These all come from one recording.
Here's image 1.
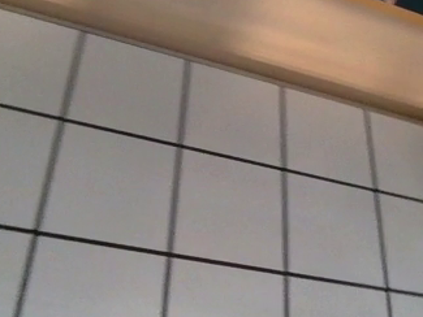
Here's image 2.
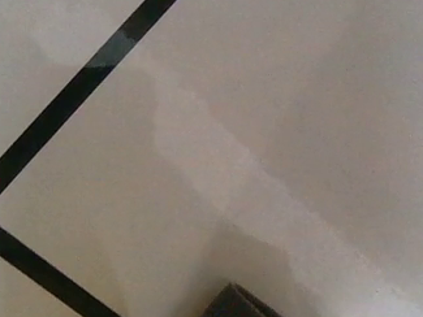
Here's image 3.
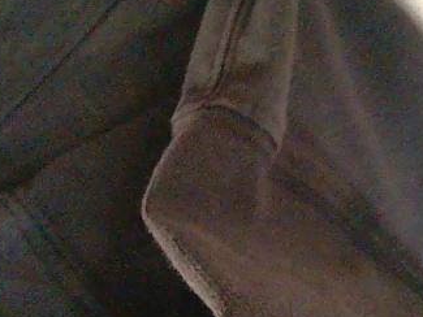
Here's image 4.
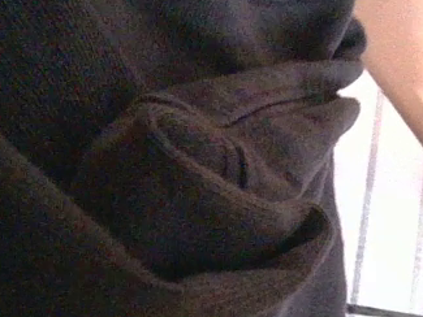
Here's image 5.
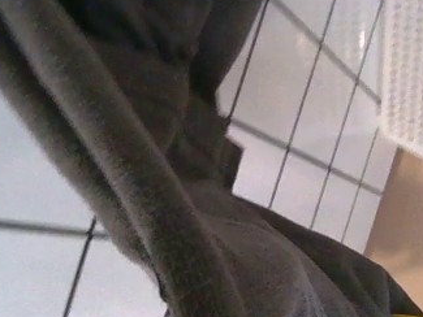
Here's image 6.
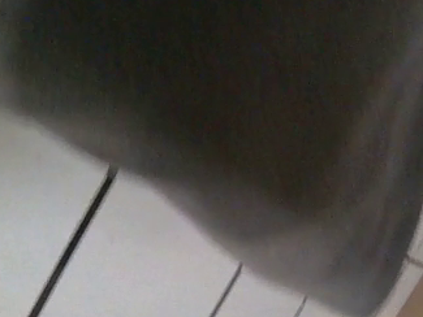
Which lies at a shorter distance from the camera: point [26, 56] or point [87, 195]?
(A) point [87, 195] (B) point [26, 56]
(B)
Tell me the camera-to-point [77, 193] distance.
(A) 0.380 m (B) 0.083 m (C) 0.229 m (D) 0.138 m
(D)
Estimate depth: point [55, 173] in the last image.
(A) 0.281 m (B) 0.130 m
(B)
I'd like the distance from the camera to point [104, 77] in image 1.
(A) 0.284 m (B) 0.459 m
(B)
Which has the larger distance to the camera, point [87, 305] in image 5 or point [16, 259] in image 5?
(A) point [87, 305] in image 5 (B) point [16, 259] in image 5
(A)
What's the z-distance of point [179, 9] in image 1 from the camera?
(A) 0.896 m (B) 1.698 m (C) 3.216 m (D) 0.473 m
(D)
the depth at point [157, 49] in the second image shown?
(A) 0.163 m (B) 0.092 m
(B)
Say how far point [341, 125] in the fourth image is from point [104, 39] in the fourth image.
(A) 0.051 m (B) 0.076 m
(B)
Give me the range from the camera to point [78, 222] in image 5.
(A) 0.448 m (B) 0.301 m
(B)
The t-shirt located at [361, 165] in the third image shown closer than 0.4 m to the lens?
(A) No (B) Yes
(B)
